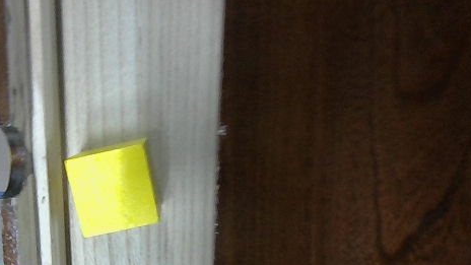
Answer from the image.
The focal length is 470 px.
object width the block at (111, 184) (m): 0.050
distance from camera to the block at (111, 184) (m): 0.289
